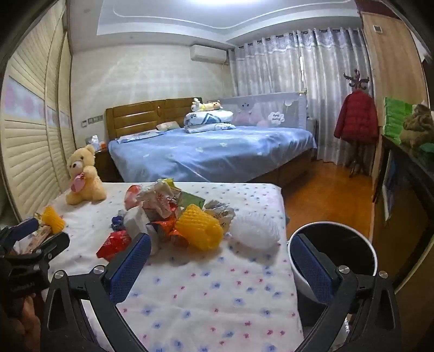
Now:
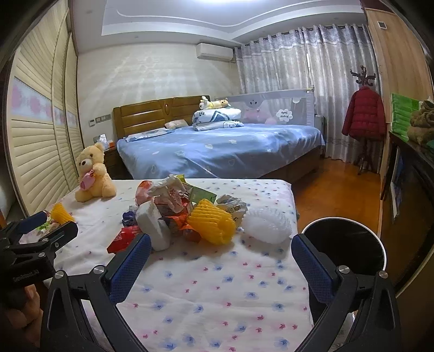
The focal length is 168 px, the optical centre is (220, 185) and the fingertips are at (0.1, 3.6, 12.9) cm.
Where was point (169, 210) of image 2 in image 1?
[157, 215]
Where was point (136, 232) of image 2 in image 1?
[124, 237]
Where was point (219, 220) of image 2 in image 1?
[206, 226]
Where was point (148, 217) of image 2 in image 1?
[136, 222]
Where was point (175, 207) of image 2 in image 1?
[163, 212]
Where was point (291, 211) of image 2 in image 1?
[280, 216]
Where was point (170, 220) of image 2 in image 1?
[158, 226]
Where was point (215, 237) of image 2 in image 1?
[203, 243]
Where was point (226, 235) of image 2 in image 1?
[213, 241]
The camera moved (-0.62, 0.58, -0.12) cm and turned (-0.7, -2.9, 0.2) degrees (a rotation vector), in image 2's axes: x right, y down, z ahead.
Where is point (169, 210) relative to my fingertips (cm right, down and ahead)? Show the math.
Same point in image 1: (157, 215)
Lens distortion: small
With the camera's turn undone = (157, 215) rotated by (0.7, 2.9, -0.2) degrees = (167, 213)
Disparity in y = 213 − 210 = 3 px, too small to triangulate
Estimated depth ≈ 29.5 cm
Right of the camera ≈ -9.3 cm
Down from the camera ≈ 4.5 cm
From the fingertips = (right, down, depth) − fingertips = (-9.3, 4.5, 29.5) − (0.1, 3.6, 12.9) = (-9.4, 0.9, 16.6) cm
If I closed now, would that point be between the fingertips? no
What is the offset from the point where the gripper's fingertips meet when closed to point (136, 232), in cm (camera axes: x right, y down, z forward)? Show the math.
Same point in image 1: (124, 237)
Lens distortion: too large to triangulate
Estimated depth ≈ 23.5 cm
Right of the camera ≈ -13.4 cm
Down from the camera ≈ 7.4 cm
From the fingertips = (right, down, depth) − fingertips = (-13.4, 7.4, 23.5) − (0.1, 3.6, 12.9) = (-13.5, 3.8, 10.6) cm
If I closed now, would that point be between the fingertips? no
